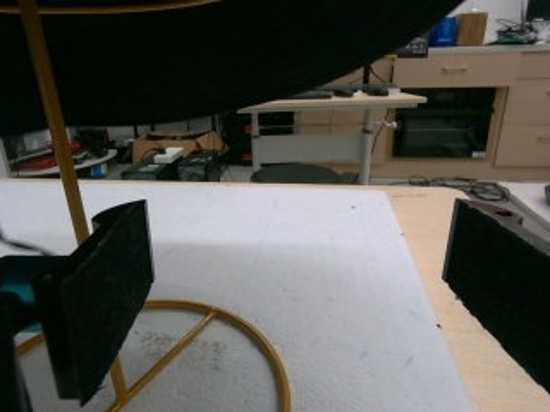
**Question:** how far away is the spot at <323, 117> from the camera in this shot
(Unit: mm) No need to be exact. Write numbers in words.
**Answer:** Two thousand five hundred eighty-seven millimetres.

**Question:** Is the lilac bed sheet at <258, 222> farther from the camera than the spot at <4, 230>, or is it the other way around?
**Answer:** Not in view.

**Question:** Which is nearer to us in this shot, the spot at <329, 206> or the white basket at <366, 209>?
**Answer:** Not in view.

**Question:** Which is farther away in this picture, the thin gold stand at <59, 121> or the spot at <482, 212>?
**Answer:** The thin gold stand at <59, 121>.

